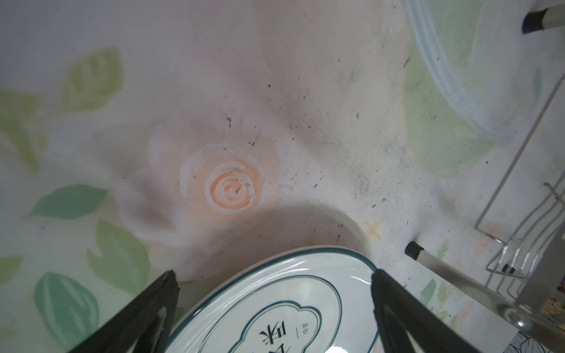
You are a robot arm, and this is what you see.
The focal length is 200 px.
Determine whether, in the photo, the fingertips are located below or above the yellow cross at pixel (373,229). The fingertips appear below the yellow cross at pixel (373,229) in the photo.
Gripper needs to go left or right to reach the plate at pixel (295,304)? Right, no doubt.
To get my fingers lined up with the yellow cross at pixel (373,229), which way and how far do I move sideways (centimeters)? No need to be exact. About 9 cm to the right, I think.
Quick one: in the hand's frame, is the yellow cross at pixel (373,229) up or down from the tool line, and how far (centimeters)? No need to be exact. Go 4 cm down.
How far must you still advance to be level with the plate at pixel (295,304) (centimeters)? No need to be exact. About 4 cm along the axis.
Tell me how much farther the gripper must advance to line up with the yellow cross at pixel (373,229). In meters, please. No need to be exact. About 0.08 m, forward only.
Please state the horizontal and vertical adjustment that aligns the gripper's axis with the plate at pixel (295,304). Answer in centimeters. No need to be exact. Move 2 cm to the right and 8 cm down.
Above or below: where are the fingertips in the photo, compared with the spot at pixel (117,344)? In the photo, the fingertips are above the spot at pixel (117,344).
